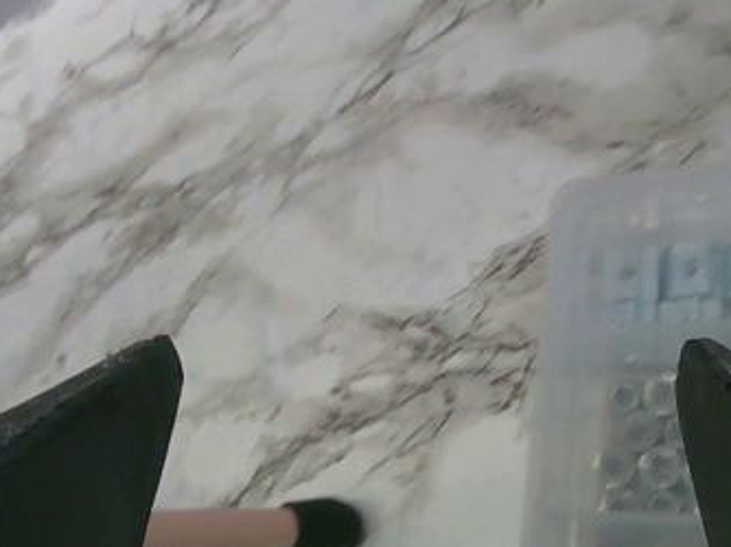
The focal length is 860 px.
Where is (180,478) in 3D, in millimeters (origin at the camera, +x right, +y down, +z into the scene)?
(-73, 81, 352)

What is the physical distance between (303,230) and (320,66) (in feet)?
0.295

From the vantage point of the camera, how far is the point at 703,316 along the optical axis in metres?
0.249

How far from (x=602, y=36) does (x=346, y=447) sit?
18.7 cm

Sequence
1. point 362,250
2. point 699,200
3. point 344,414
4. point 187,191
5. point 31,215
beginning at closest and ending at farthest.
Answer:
point 699,200 → point 344,414 → point 362,250 → point 187,191 → point 31,215

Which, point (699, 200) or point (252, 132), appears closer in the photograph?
point (699, 200)

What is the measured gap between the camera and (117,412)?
5.15 inches

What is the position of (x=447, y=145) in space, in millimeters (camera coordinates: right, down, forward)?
(34, -52, 350)

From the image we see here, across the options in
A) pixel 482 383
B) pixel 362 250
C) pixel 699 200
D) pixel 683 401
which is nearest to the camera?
pixel 683 401

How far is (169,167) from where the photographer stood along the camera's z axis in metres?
0.441

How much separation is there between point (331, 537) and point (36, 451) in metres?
0.193

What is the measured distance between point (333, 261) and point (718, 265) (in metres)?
0.160

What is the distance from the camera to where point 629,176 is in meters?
0.297

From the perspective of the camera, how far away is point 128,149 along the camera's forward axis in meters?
0.467

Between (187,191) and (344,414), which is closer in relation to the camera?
(344,414)

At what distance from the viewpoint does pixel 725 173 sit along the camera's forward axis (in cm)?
26.9

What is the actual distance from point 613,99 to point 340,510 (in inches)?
7.03

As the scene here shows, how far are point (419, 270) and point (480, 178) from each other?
4.3 centimetres

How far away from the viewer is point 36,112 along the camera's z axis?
53.6 centimetres

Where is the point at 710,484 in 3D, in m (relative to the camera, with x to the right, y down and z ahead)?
(0.054, 0.033, 0.129)

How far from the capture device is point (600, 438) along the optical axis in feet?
0.866

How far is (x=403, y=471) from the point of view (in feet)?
0.979

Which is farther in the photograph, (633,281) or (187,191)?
(187,191)
